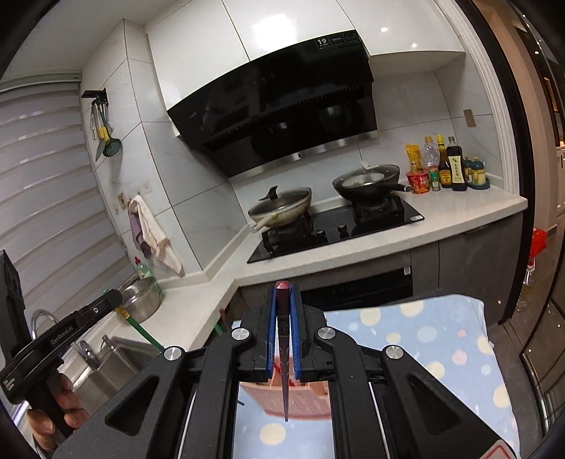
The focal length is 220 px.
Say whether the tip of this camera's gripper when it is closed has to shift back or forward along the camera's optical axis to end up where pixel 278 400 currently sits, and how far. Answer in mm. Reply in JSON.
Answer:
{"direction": "forward", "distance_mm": 157}

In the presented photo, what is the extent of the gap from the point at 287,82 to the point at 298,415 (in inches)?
40.42

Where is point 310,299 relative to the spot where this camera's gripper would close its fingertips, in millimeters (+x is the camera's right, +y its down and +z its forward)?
(102, 207, 707)

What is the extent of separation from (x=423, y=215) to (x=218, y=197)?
1003 mm

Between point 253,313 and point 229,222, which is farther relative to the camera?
point 229,222

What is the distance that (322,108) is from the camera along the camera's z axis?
2.928 ft

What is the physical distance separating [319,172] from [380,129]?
1.438 feet

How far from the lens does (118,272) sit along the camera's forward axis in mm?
880

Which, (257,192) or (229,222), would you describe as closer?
(229,222)

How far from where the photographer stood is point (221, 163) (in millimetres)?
1135

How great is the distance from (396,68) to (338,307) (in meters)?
1.27

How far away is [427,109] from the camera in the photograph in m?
0.90

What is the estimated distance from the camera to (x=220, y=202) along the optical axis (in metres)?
1.15

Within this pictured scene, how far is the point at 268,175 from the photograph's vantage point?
4.112 ft

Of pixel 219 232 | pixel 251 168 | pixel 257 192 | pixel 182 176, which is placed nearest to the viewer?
pixel 182 176

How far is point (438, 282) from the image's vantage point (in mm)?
700

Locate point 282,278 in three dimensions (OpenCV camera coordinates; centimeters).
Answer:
(-0.6, 14.9, 79.7)

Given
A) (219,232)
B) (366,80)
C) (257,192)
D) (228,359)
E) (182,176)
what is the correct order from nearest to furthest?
(228,359) < (366,80) < (182,176) < (219,232) < (257,192)

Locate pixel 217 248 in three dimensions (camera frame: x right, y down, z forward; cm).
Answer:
(-32.3, 5.5, 102.8)

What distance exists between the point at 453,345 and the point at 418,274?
432 millimetres

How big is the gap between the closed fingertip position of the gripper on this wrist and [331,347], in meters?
0.06

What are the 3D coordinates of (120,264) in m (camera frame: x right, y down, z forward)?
(-0.853, 0.144, 0.905)

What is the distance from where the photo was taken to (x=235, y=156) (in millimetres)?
1111

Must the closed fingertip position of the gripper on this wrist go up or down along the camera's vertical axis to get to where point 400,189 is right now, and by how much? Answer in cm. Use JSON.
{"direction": "up", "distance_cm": 18.9}

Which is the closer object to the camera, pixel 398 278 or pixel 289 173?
pixel 398 278

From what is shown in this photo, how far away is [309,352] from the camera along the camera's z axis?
0.236ft

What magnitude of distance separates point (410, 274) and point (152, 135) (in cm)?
117.3
